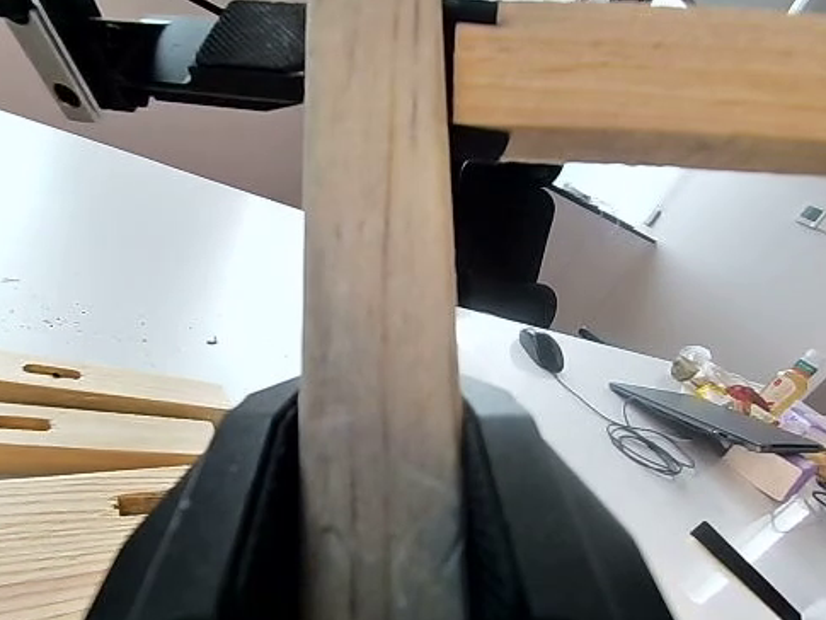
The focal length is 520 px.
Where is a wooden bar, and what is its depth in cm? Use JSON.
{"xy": [745, 91], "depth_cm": 9.6}
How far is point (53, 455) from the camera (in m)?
0.27
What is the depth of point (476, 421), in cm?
7.6
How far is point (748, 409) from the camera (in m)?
1.04
